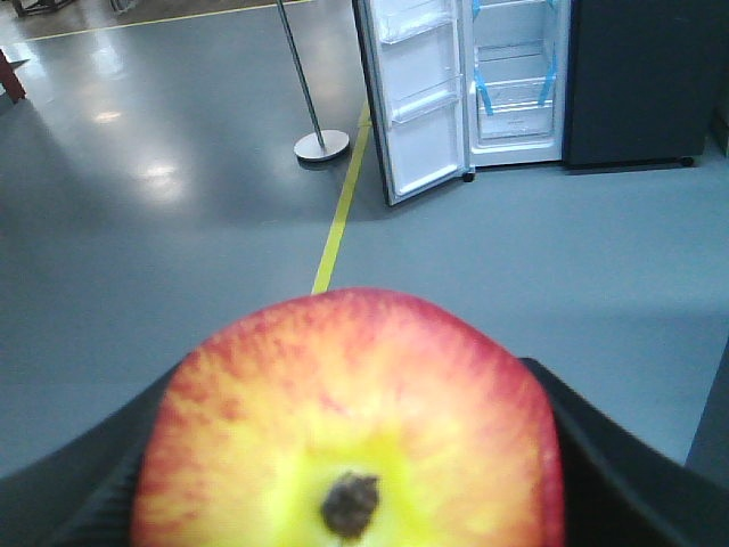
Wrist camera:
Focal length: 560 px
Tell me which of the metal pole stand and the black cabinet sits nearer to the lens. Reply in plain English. The black cabinet, it seems.
